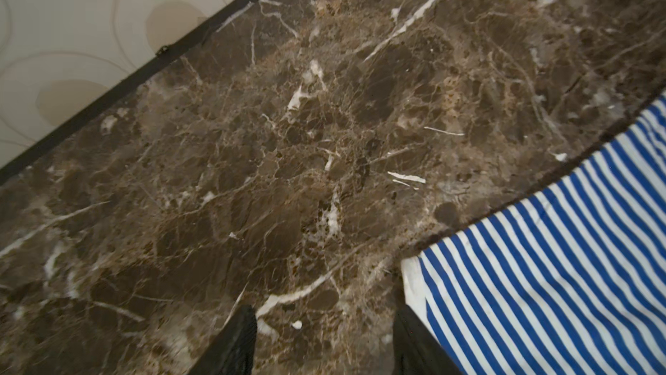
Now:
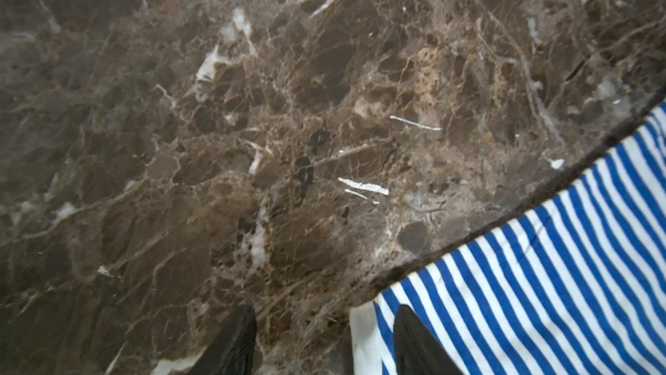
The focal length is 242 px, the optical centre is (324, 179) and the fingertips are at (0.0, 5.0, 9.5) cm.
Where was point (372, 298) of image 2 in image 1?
[417, 255]
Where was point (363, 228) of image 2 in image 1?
[407, 207]
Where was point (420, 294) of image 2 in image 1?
[453, 253]
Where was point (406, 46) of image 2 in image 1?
[434, 76]
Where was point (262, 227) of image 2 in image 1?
[335, 207]
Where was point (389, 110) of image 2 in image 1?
[423, 122]
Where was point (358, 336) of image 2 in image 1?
[408, 280]
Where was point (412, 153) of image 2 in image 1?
[442, 152]
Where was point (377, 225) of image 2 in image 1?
[417, 204]
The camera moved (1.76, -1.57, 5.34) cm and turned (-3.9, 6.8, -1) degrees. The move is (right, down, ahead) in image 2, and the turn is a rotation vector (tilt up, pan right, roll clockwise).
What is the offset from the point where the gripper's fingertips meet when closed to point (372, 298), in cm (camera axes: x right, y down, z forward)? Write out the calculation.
In image 1: (417, 255)
Lens distortion: small
With the camera's turn undone = (417, 255) rotated by (3.9, -6.8, 1) degrees = (383, 236)
Shift in y = 236 - 298 = -62 px
Pixels from centre = 236 - 179 = 57 px
Depth = (focal length × move down - pixels from centre × move ahead) / shift = (242 × (-1.57) - 57 × 5.34) / (-62) = (-379.94 - 304.38) / (-62) = -684.32 / (-62) = 11.0 cm
Right of the camera ≈ 2.2 cm
Down from the camera ≈ 5.1 cm
From the fingertips = (right, down, depth) - fingertips = (2.2, 5.1, 11.0) - (0.0, 5.0, 9.5) = (2.2, 0.1, 1.5) cm
Would closing now pinch that exact spot? maybe
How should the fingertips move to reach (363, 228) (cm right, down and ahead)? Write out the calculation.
In image 1: (407, 207)
Lens distortion: small
With the camera's turn undone = (407, 207) rotated by (3.9, -6.8, 1) degrees = (375, 191)
Shift in y = 191 - 228 = -37 px
Pixels from centre = 191 - 179 = 12 px
Depth = (focal length × move down - pixels from centre × move ahead) / shift = (242 × (-1.57) - 12 × 5.34) / (-37) = (-379.94 - 64.08) / (-37) = -444.02 / (-37) = 12.0 cm
Right of the camera ≈ 2.0 cm
Down from the camera ≈ 2.2 cm
From the fingertips = (right, down, depth) - fingertips = (2.0, 2.2, 12.0) - (0.0, 5.0, 9.5) = (2.0, -2.8, 2.5) cm
Would closing now pinch that exact spot? no
